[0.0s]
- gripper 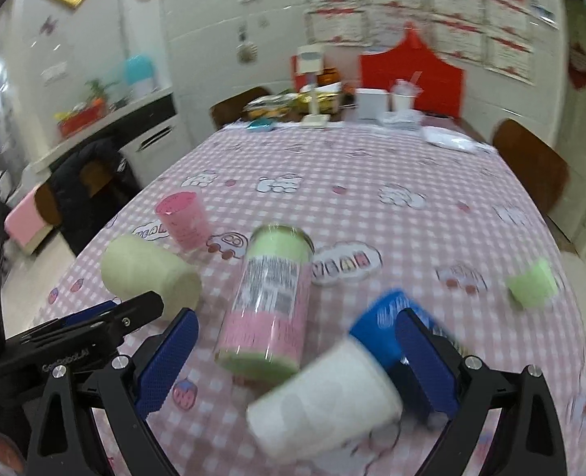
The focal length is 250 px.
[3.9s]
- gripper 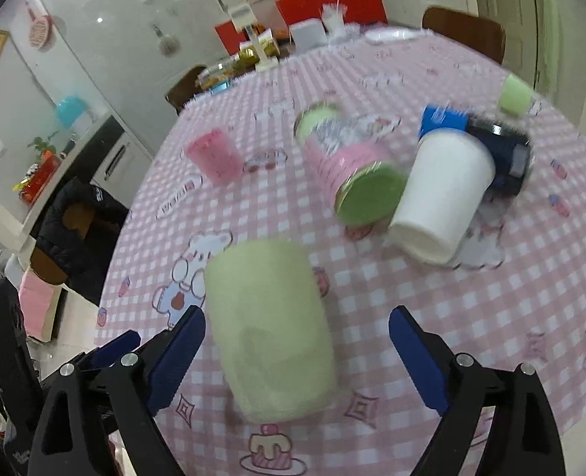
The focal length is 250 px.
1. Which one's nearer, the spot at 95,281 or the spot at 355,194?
The spot at 355,194.
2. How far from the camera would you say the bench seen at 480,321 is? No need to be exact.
Close to 14 centimeters.
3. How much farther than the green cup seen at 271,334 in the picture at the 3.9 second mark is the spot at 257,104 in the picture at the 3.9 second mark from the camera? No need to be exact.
The spot at 257,104 in the picture at the 3.9 second mark is 34 centimeters farther back.
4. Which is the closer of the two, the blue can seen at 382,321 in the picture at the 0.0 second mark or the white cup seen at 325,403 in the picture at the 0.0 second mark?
Should be the white cup.
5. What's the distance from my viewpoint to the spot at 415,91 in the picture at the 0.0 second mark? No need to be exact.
Around 60 centimeters.
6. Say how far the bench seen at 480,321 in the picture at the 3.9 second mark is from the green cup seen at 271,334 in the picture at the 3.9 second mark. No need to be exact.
My estimate is 15 centimeters.
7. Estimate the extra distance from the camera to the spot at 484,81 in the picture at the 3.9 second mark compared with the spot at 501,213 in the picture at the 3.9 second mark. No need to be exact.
Around 11 centimeters, I think.
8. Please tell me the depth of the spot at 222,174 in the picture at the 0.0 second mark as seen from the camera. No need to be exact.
48 centimeters.
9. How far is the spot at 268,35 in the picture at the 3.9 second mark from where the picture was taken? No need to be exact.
Depth: 67 centimeters.
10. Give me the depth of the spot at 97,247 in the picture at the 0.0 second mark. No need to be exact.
35 centimeters or so.
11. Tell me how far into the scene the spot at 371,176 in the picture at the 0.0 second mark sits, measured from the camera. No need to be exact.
That's 42 centimeters.
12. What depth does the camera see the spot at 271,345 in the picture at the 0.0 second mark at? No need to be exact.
Depth: 16 centimeters.
